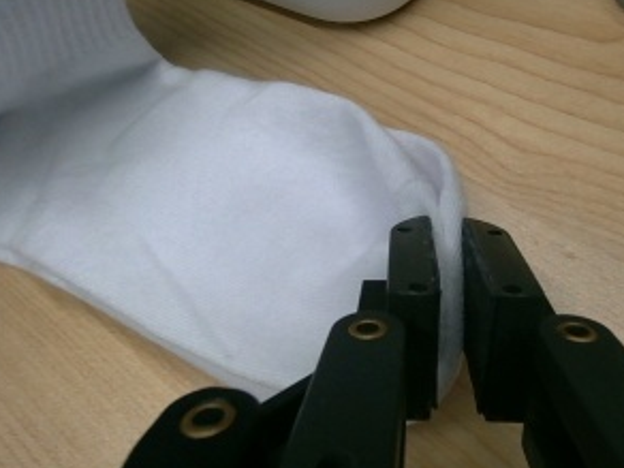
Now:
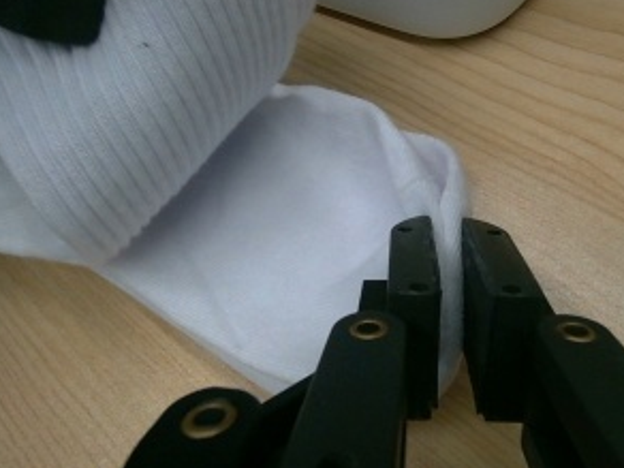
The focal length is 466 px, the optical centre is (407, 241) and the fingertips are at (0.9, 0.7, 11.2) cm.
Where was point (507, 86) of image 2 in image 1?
[402, 68]
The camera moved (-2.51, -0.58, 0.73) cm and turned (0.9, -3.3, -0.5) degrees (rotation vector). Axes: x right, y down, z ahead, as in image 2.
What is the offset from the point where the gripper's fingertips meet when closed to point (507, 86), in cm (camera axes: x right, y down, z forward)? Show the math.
In image 1: (402, 68)
Lens distortion: small
Corrected for the turn = (402, 68) rotated by (-0.9, 3.3, 0.5) degrees = (430, 76)
Disparity in x = 430 - 507 = -77 px
Pixels from centre = 430 - 407 = 23 px
Depth = (focal length * move right - pixels from centre * move ahead) / disparity = (466 * (-2.51) - 23 * 0.73) / (-77) = (-1169.66 - 16.79) / (-77) = -1186.45 / (-77) = 15.4 cm
Right of the camera = (x - centre x) * depth / focal length = (507 - 407) * 15.4 / 466 = 3.3 cm
Down from the camera = (y - centre y) * depth / focal length = (86 - 241) * 15.4 / 466 = -5.1 cm
From the fingertips = (right, down, depth) - fingertips = (3.3, -5.1, 15.4) - (0.9, 0.7, 11.2) = (2.4, -5.8, 4.2) cm
Would the fingertips close on that exact spot? no
